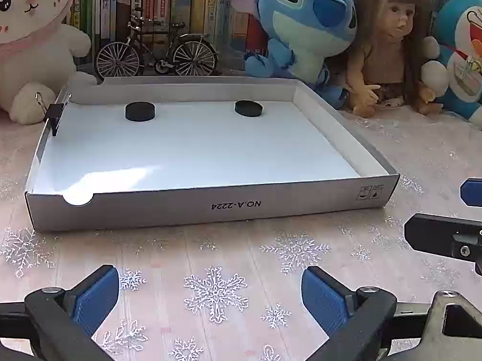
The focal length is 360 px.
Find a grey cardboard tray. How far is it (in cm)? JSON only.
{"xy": [199, 164], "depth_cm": 32.9}
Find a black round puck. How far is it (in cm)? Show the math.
Pixel: (138, 111)
Edge pixels: (125, 111), (154, 111)
Size in pixels = 154 − 125 = 29 px
True size ≈ 3.3 cm
Depth = focal length × true size / size in pixels = 360 × 3.3 / 29 = 41.0 cm
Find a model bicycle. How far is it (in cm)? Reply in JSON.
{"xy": [189, 55], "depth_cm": 50.3}
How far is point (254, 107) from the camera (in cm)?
42.9
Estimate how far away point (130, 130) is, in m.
0.367
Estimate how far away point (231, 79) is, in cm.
44.0
